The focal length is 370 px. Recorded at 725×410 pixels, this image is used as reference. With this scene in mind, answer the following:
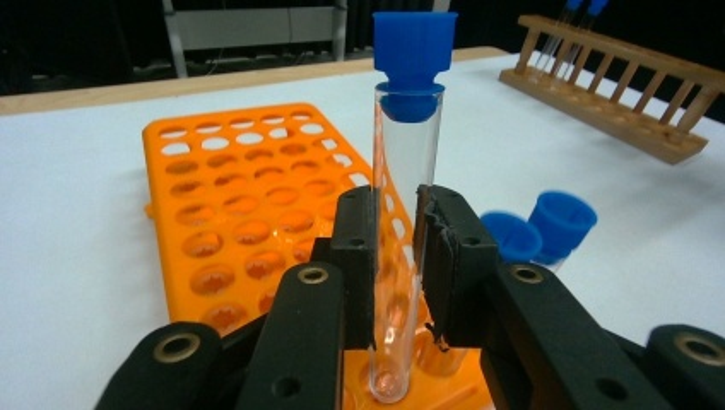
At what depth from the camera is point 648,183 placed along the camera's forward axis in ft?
1.143

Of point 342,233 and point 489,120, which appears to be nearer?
point 342,233

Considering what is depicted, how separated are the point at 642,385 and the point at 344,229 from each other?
2.14 inches

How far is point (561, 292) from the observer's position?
0.214 feet

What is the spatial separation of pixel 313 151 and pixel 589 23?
399mm

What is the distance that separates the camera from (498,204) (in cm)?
30.0

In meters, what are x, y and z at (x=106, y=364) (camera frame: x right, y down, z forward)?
(-0.119, 0.074, 0.172)

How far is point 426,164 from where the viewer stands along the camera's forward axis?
73 millimetres

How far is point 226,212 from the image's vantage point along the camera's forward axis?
0.189 meters

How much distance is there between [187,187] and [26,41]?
194.4 centimetres

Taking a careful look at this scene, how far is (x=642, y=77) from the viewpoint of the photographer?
0.882 meters

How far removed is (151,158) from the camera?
0.720 ft

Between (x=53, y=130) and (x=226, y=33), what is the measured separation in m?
1.478

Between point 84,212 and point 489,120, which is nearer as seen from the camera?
point 84,212

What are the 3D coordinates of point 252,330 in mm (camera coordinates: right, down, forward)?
(-21, 24, 71)

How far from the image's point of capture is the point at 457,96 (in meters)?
0.466

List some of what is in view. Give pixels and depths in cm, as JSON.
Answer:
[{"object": "orange rack", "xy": [247, 212], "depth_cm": 19.1}, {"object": "upright blue-capped tube", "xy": [407, 171], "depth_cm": 7.2}]

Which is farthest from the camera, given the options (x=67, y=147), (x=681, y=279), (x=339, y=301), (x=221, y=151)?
(x=67, y=147)
